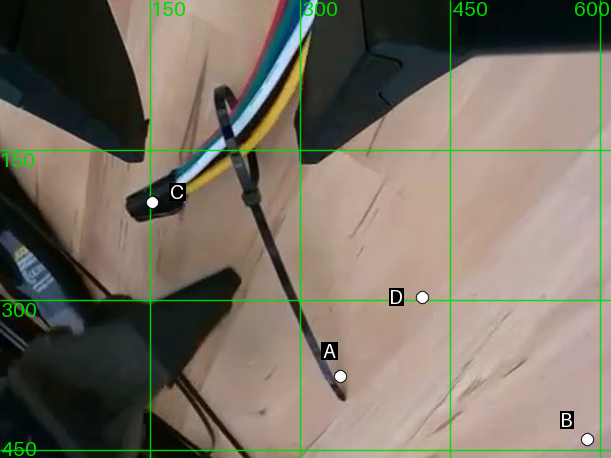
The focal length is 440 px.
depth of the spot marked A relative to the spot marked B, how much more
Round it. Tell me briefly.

Approximately 0.05 metres.

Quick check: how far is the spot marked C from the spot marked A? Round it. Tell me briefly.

Around 0.15 metres.

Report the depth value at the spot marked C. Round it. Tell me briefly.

That's 0.23 metres.

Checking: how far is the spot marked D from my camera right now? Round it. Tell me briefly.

It's 0.23 metres away.

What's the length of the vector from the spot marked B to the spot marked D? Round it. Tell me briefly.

Around 0.10 metres.

